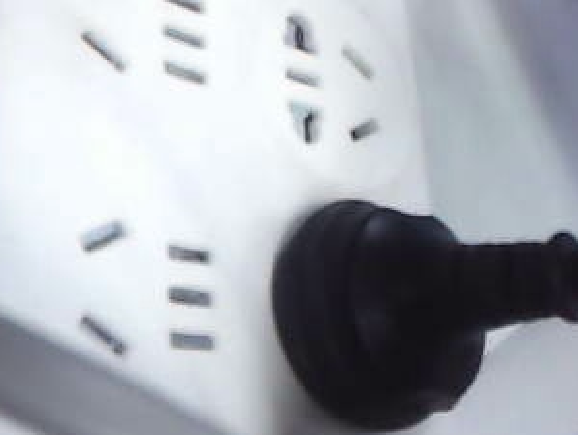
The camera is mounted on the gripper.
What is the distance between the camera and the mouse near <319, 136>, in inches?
not in frame
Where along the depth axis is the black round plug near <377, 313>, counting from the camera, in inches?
5.3
